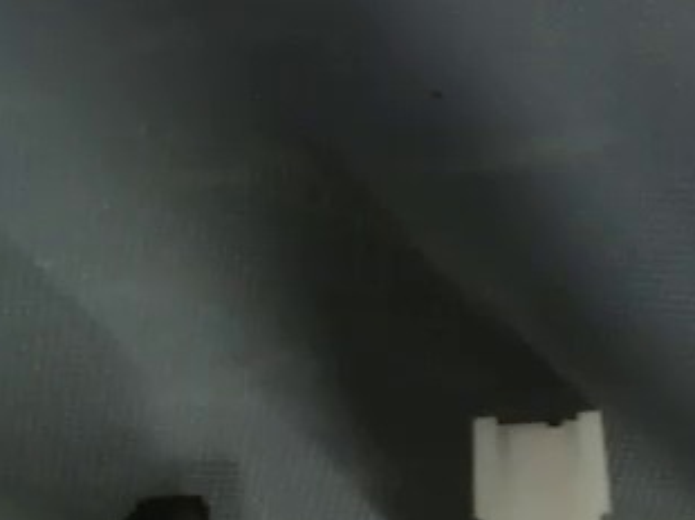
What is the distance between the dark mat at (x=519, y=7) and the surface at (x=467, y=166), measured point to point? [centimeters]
It comes to 1.5 centimeters.
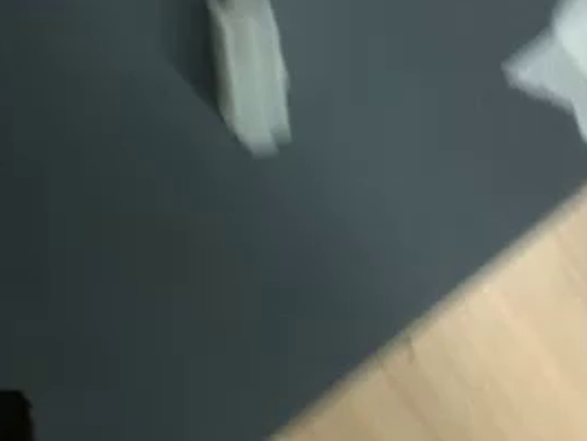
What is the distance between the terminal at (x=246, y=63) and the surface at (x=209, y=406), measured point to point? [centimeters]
It comes to 7.7 centimeters.
